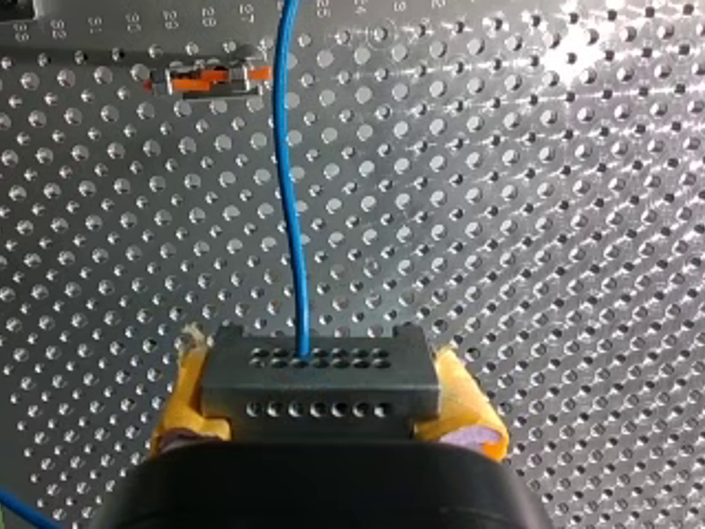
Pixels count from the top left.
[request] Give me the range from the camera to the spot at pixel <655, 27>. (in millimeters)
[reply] Looks like 365 millimeters.
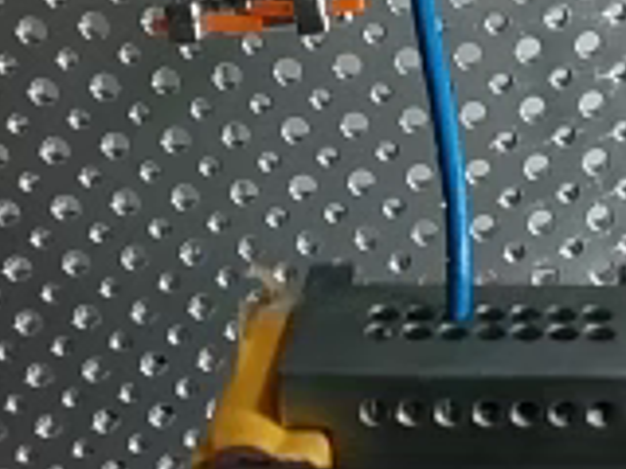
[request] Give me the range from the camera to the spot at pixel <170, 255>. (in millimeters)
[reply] Looks like 415 millimeters.
